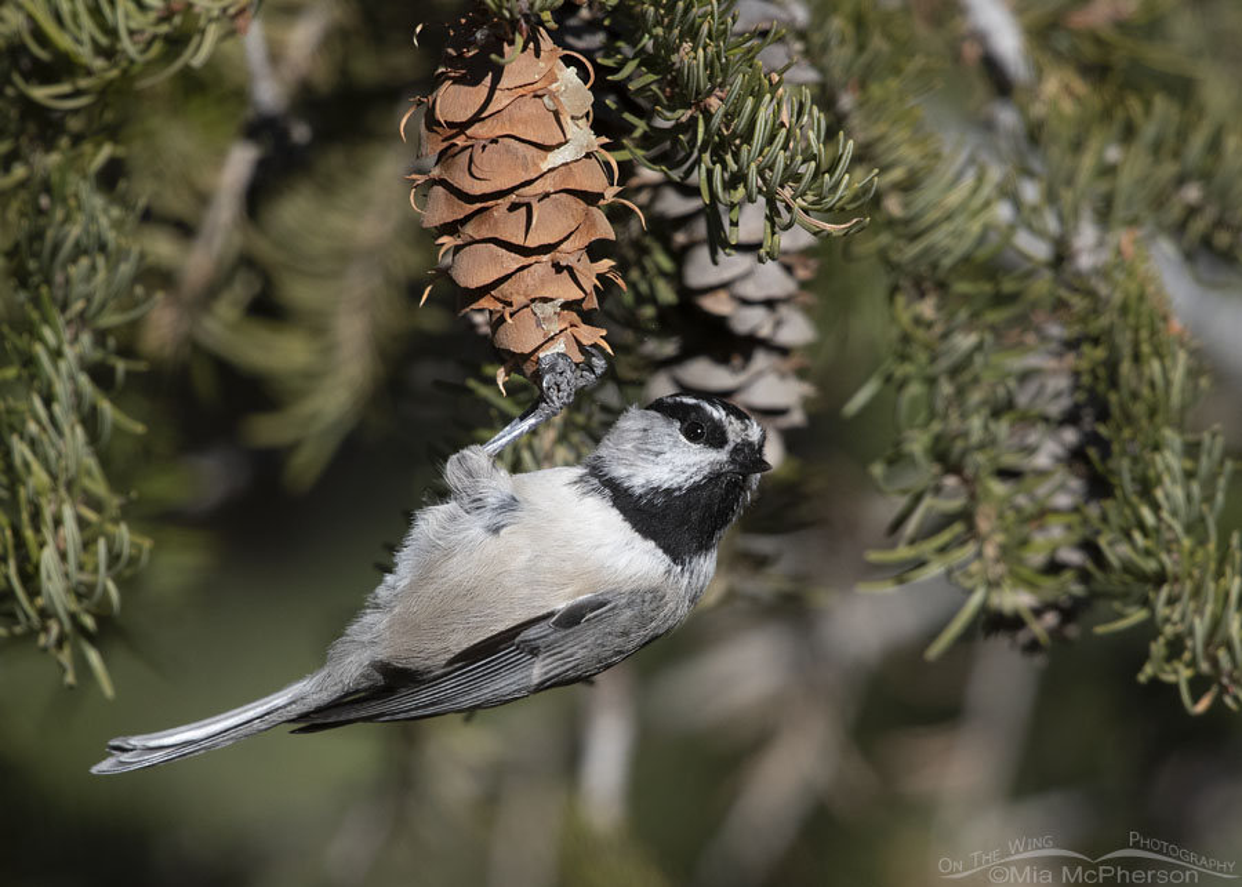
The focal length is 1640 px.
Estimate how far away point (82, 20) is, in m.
0.259
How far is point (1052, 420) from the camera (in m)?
0.294
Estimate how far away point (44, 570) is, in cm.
26.0
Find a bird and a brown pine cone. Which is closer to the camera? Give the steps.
Bird: pixel (522, 581), depth ≈ 32.5 cm
Brown pine cone: pixel (518, 192), depth ≈ 24.6 cm
Comparison: 24.6 < 32.5
Answer: brown pine cone
